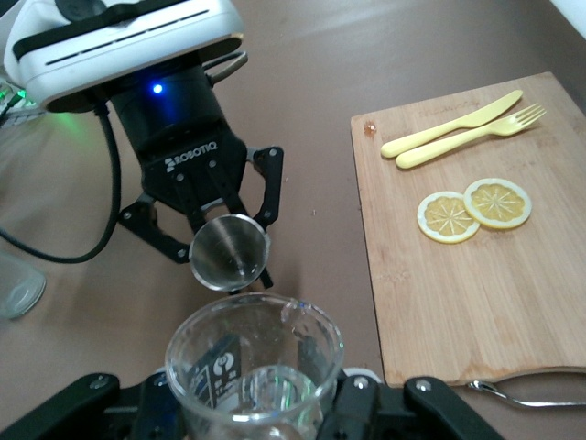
Estimate the distance from the camera to pixel (329,181).
Along the camera's viewing axis, pixel (329,181) is 442 millimeters out.

Would you say pixel (179,292) or pixel (533,215) is farther from the camera?
Of the pair pixel (179,292) and pixel (533,215), the one farther out is pixel (179,292).

Pixel (409,382) vs pixel (85,371), which is nearer the lens?
Looking at pixel (409,382) and pixel (85,371), the camera sits closer to pixel (409,382).

Is pixel (124,326) located more distant from the camera compared to pixel (277,407)? True or false?
true

Pixel (409,382) from pixel (533,215), distance?
The direct distance between pixel (409,382) and pixel (533,215) works out to 288 millimeters.

Q: distance between pixel (124,326) and pixel (85,371)?
From pixel (124,326) to pixel (85,371) it is 59 millimeters.

How far is pixel (329,181) to pixel (277,407)?
The direct distance between pixel (329,181) and pixel (277,407) works out to 343 millimeters.

